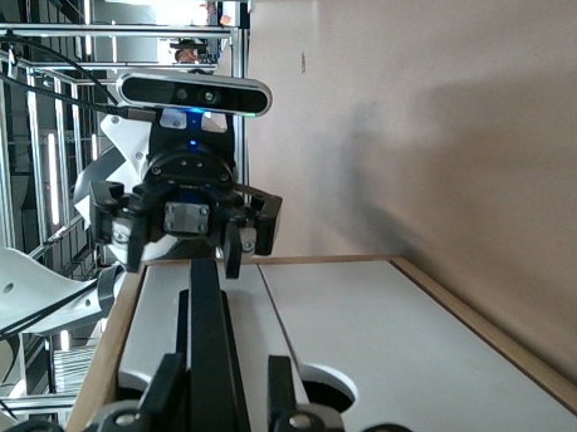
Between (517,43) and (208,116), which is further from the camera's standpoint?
(208,116)

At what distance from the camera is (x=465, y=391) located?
0.20 m

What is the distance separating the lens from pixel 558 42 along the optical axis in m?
0.21

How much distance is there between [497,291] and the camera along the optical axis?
0.855ft

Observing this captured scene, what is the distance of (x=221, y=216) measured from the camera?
333mm

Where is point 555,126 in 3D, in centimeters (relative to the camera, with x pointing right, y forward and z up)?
(11.5, 21.6, 3.9)

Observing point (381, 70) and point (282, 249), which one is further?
point (282, 249)

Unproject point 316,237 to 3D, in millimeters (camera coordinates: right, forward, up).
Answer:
(35, 641, -28)

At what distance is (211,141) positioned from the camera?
0.35m

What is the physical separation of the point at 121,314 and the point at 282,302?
8.8 centimetres

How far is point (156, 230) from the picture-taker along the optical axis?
33.8 cm

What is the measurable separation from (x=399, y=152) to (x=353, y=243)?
0.445 ft

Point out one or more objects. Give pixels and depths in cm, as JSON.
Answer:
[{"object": "bar", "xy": [213, 330], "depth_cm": 18.8}]

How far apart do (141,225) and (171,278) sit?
0.143ft

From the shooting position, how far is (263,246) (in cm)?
35.8

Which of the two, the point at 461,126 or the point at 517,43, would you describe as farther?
the point at 461,126

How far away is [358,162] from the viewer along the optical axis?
0.47 m

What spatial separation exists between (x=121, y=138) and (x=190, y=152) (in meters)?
0.09
